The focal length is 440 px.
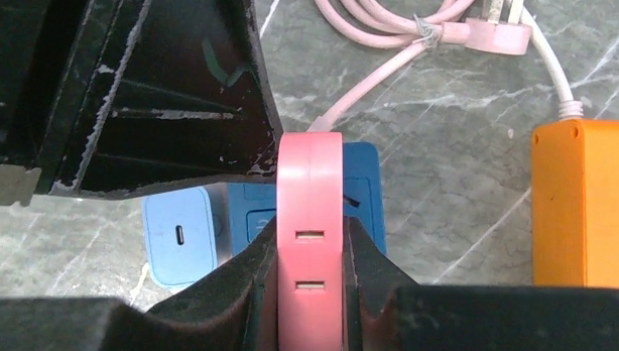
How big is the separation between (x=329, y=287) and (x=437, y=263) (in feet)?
0.55

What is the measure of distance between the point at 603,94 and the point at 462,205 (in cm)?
11.7

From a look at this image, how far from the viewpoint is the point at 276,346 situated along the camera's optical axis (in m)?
0.12

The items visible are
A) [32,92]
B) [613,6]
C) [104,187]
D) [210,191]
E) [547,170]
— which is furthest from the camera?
[613,6]

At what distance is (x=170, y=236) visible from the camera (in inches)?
7.05

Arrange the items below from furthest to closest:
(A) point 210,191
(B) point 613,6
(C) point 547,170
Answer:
1. (B) point 613,6
2. (C) point 547,170
3. (A) point 210,191

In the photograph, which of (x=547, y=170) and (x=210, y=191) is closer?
(x=210, y=191)

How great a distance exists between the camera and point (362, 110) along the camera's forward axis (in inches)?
10.14

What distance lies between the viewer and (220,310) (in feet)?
0.24

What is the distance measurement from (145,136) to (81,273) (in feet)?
0.55

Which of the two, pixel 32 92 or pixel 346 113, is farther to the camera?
pixel 346 113

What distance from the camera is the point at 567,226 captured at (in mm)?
227

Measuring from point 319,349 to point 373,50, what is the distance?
0.19 meters

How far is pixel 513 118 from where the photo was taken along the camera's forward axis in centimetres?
26.1

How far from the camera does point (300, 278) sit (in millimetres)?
109

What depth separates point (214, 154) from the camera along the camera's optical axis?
0.14 metres

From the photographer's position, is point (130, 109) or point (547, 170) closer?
point (130, 109)

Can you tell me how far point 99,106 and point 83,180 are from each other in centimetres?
2.1

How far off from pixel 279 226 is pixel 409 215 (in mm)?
163

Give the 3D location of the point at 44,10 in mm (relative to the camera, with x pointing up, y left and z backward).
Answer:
(27, 43, -73)

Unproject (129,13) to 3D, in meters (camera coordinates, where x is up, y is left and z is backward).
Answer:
(0.031, 0.034, -0.085)

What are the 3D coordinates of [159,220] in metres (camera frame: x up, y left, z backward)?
(-0.018, 0.060, -0.180)

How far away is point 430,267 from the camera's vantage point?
257 mm
